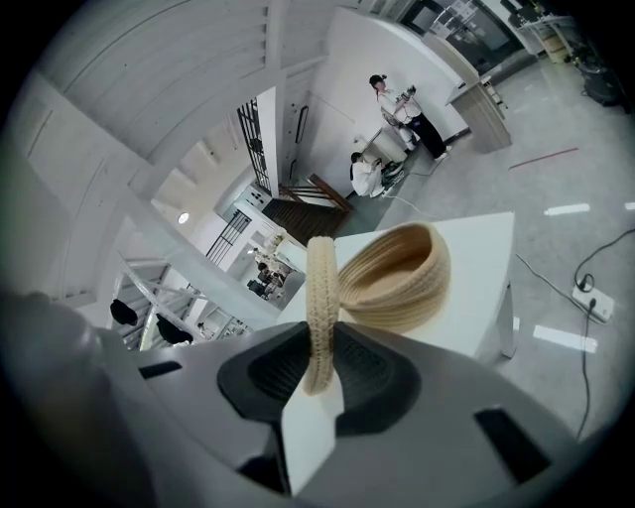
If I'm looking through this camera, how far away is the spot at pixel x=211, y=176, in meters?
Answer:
Somewhere near 5.100 meters.
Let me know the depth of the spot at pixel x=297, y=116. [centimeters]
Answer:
I'd say 265.7 centimeters.
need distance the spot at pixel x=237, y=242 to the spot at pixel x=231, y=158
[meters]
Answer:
Straight line: 3.749 meters.
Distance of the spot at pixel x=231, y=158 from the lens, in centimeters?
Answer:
I'd say 530.7 centimeters.
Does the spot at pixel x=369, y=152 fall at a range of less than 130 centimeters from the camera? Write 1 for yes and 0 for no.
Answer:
0
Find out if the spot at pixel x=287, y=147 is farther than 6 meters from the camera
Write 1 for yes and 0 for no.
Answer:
0
